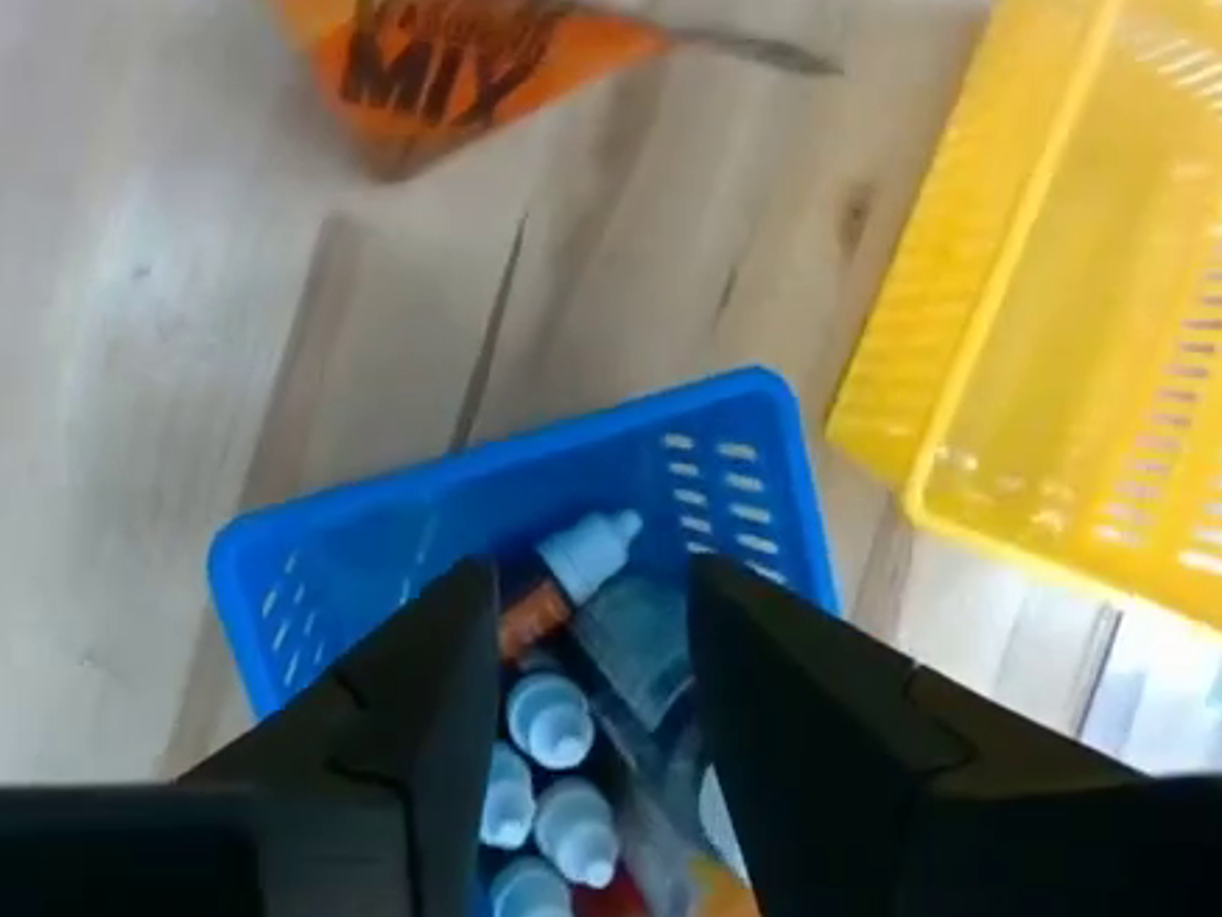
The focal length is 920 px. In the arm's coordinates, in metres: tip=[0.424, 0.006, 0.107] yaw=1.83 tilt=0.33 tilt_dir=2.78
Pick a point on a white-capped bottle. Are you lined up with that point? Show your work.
White-capped bottle: pixel (527, 896)
Going straight down, the gripper lands at: (474, 485)
Offset right in the image ≈ 0.006 m
Offset up in the image ≈ -0.086 m
Image right, in the arm's axes = (cos(yaw), sin(yaw)) = (cos(1.83), sin(1.83)) = (-0.256, 0.967)
Image up, in the arm's axes = (-sin(yaw), cos(yaw)) = (-0.967, -0.256)
Move = offset right * image right + offset up * image up = 0.006 * (-0.256, 0.967) + (-0.086) * (-0.967, -0.256) = (0.082, 0.028) m
Target = tip + move = (0.424, 0.006) + (0.082, 0.028) = (0.506, 0.034) m
Distance to move = sqrt(0.082^2 + 0.028^2) = 0.087 m
Lined up (within 0.02 m)? 0.087 >= 0.02, so no
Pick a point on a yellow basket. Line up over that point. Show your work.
Yellow basket: pixel (1136, 336)
Going straight down, the gripper lands at: (474, 485)
Offset right in the image ≈ 0.190 m
Offset up in the image ≈ 0.038 m
Image right, in the arm's axes = (cos(yaw), sin(yaw)) = (cos(1.83), sin(1.83)) = (-0.256, 0.967)
Image up, in the arm's axes = (-sin(yaw), cos(yaw)) = (-0.967, -0.256)
Move = offset right * image right + offset up * image up = 0.190 * (-0.256, 0.967) + 0.038 * (-0.967, -0.256) = (-0.085, 0.174) m
Target = tip + move = (0.424, 0.006) + (-0.085, 0.174) = (0.339, 0.180) m
Distance to move = sqrt((-0.085)^2 + 0.174^2) = 0.194 m
Lined up to begin with (within 0.02 m)? 0.194 >= 0.02, so no
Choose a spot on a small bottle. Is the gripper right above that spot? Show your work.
Small bottle: pixel (510, 806)
Going straight down, the gripper lands at: (474, 485)
Offset right in the image ≈ 0.002 m
Offset up in the image ≈ -0.065 m
Image right, in the arm's axes = (cos(yaw), sin(yaw)) = (cos(1.83), sin(1.83)) = (-0.256, 0.967)
Image up, in the arm's axes = (-sin(yaw), cos(yaw)) = (-0.967, -0.256)
Move = offset right * image right + offset up * image up = 0.002 * (-0.256, 0.967) + (-0.065) * (-0.967, -0.256) = (0.062, 0.019) m
Target = tip + move = (0.424, 0.006) + (0.062, 0.019) = (0.486, 0.025) m
Distance to move = sqrt(0.062^2 + 0.019^2) = 0.065 m
Lined up (within 0.02 m)? 0.065 >= 0.02, so no
